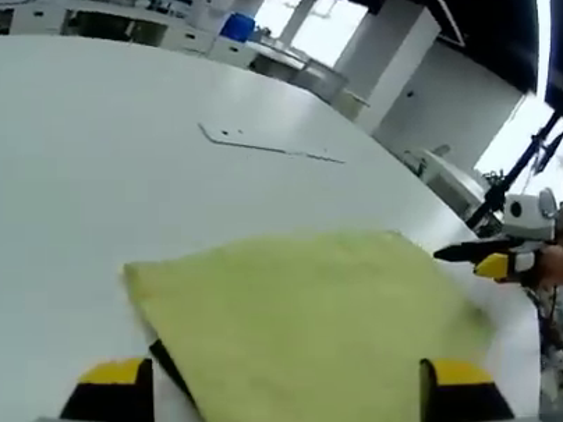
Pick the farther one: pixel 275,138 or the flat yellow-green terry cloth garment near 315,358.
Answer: Pixel 275,138.
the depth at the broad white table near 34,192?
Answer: About 6.8 inches.
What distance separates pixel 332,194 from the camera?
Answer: About 16.5 inches.
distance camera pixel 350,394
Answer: About 6.6 inches.
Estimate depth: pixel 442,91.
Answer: About 176.3 inches.
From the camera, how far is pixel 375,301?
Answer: About 10.3 inches.
